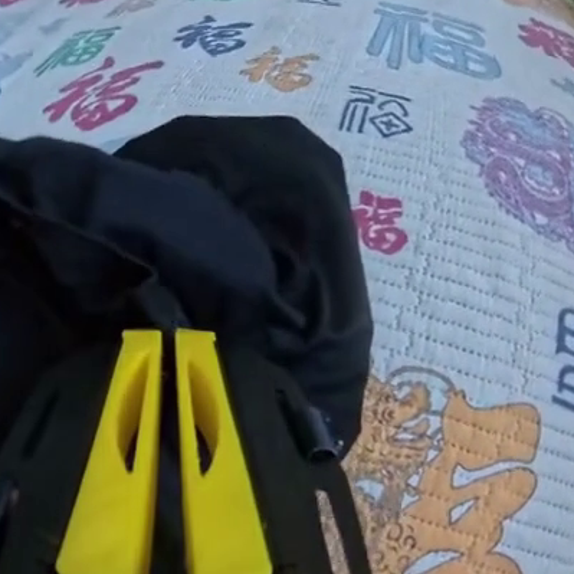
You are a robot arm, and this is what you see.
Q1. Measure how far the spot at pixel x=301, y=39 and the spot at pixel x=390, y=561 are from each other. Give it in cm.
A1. About 39.7 centimeters.

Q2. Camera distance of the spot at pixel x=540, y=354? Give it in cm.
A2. About 20.6 centimeters.

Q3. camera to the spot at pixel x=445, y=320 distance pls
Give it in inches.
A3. Roughly 8.4 inches.

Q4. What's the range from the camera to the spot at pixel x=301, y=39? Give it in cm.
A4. Around 35.0 centimeters.

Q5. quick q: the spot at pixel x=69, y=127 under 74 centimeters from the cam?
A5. Yes.

